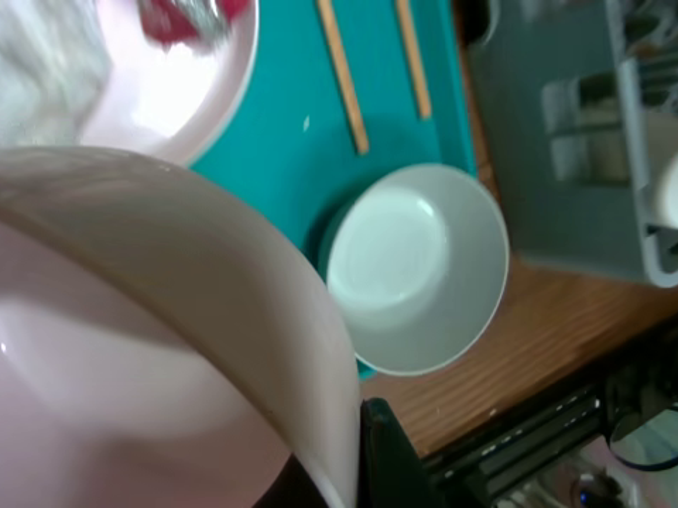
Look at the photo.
From the viewpoint of this photo, the spot at pixel (85, 321) is twelve centimetres away.
The spot at pixel (390, 484) lies at roughly six centimetres from the camera.
As the crow flies, the spot at pixel (315, 86) to the spot at pixel (358, 78) is three centimetres.
In the real scene, the spot at pixel (311, 170) and the spot at pixel (390, 484) are separated by twenty-two centimetres, point to point.
From the lens, the spot at pixel (315, 86) is about twenty-six centimetres away.
The depth of the spot at pixel (358, 78) is twenty-seven centimetres.
Between the spot at pixel (88, 98) and the spot at pixel (311, 170), the one lying at greater depth is the spot at pixel (311, 170).
The photo places the spot at pixel (664, 196) at a depth of twenty-four centimetres.
